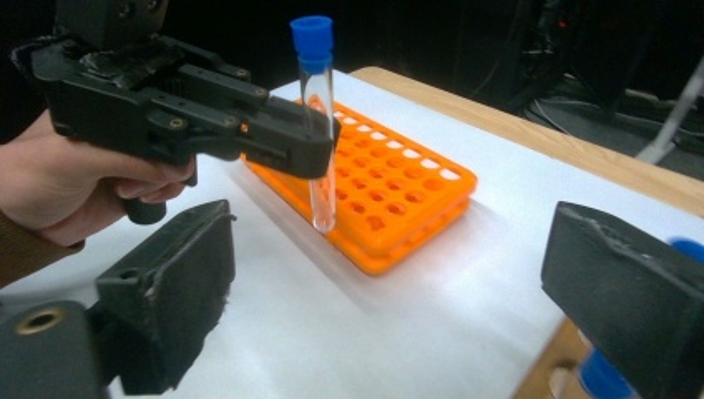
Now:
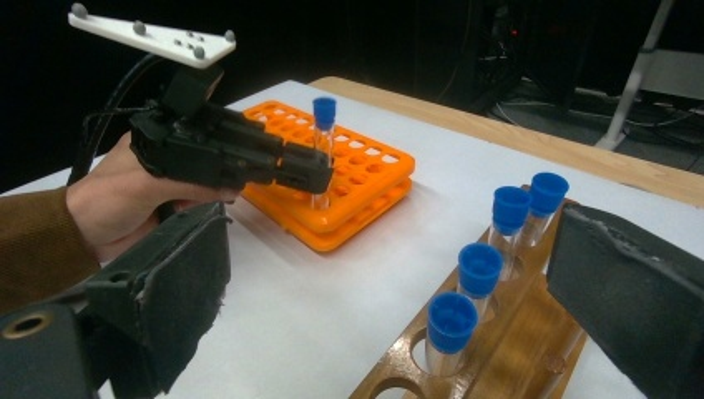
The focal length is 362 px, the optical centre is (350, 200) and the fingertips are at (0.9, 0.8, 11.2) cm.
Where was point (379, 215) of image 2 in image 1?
[433, 236]
